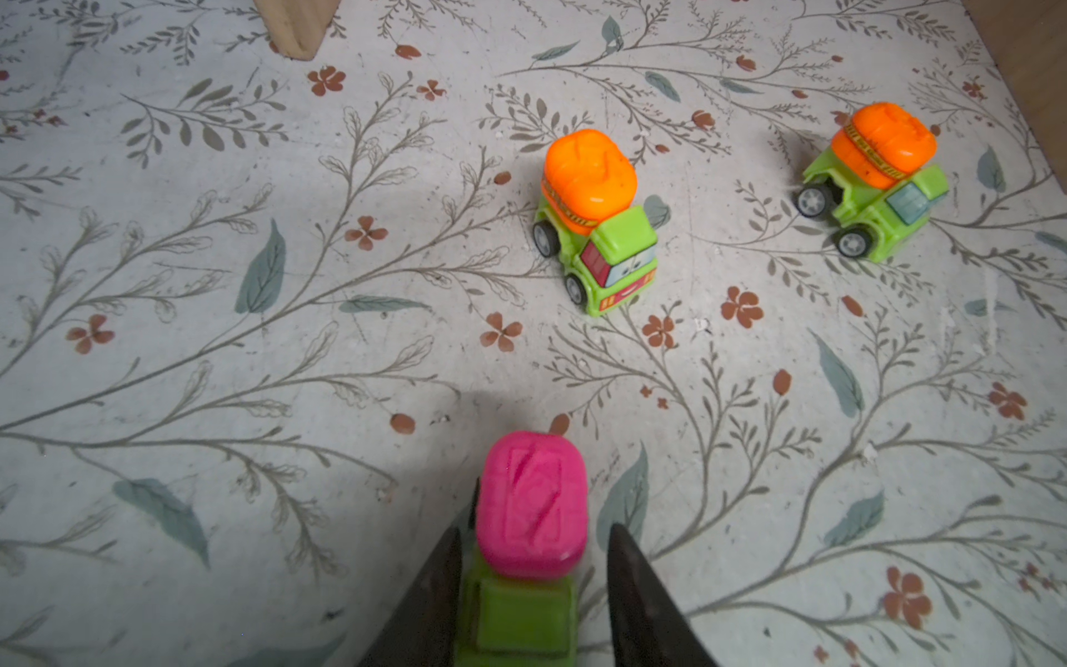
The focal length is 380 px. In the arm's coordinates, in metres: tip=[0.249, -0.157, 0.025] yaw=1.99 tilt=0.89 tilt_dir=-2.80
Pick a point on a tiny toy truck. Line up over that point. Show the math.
Tiny toy truck: pixel (523, 618)
Spot straight below the gripper: (531, 550)
Offset right in the picture ≈ -0.002 m
Offset up in the picture ≈ -0.010 m
Picture right, in the arm's axes = (cos(yaw), sin(yaw)) = (cos(1.99), sin(1.99)) = (-0.407, 0.913)
Picture up, in the arm's axes = (-sin(yaw), cos(yaw)) = (-0.913, -0.407)
Move = offset right × picture right + offset up × picture up = -0.002 × (-0.407, 0.913) + (-0.010) × (-0.913, -0.407) = (0.010, 0.002) m
New position = tip + move = (0.249, -0.157) + (0.010, 0.002) = (0.259, -0.155) m
Length of the move = √(0.010² + 0.002²) = 0.010 m
Lined up before the move (within 0.02 m)? 0.010 < 0.02, so yes
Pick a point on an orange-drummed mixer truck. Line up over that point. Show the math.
Orange-drummed mixer truck: pixel (596, 220)
Spot straight below the gripper: (531, 550)
Offset right in the picture ≈ 0.020 m
Offset up in the picture ≈ 0.086 m
Picture right, in the arm's axes = (cos(yaw), sin(yaw)) = (cos(1.99), sin(1.99)) = (-0.407, 0.913)
Picture up, in the arm's axes = (-sin(yaw), cos(yaw)) = (-0.913, -0.407)
Move = offset right × picture right + offset up × picture up = 0.020 × (-0.407, 0.913) + 0.086 × (-0.913, -0.407) = (-0.087, -0.017) m
New position = tip + move = (0.249, -0.157) + (-0.087, -0.017) = (0.162, -0.174) m
Length of the move = √((-0.087)² + (-0.017)²) = 0.089 m
Lined up before the move (within 0.02 m)? 0.089 ≥ 0.02, so no
